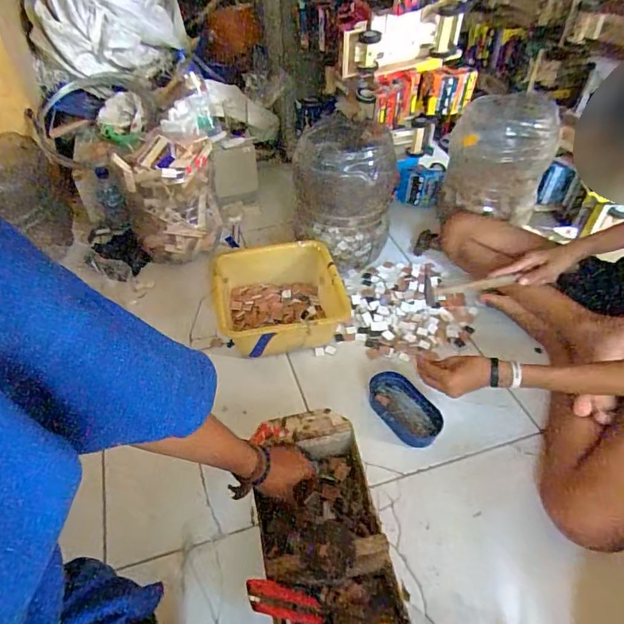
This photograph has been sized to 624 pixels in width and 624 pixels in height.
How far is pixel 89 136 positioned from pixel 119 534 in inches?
40.47

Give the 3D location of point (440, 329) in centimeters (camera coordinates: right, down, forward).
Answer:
(28.3, 3.7, 103.3)

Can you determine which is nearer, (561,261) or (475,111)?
(561,261)

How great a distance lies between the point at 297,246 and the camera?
105.8cm

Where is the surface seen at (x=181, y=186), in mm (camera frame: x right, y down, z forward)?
(-302, -291, 1020)

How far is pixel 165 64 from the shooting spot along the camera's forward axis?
131.8cm

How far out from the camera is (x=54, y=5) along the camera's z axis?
3.742ft

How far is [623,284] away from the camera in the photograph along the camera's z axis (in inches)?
34.25

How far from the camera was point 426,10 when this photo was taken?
0.993m

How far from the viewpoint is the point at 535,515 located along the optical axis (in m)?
0.747

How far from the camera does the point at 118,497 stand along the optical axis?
0.745 meters

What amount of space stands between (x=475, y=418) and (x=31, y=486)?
0.765 meters

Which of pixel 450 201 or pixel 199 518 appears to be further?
pixel 450 201

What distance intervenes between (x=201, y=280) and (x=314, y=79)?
642mm

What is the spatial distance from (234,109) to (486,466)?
3.454 feet

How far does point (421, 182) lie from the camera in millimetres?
1322

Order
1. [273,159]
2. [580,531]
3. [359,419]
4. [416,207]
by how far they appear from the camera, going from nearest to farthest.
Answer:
[580,531] → [359,419] → [416,207] → [273,159]

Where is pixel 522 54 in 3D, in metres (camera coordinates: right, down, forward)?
(0.744, -0.917, 1.641)

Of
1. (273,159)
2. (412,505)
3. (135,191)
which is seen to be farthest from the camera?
(273,159)

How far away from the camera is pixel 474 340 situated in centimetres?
101.7

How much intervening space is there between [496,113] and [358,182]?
1.178 feet

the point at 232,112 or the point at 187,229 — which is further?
the point at 232,112

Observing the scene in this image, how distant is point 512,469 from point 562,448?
9.0cm
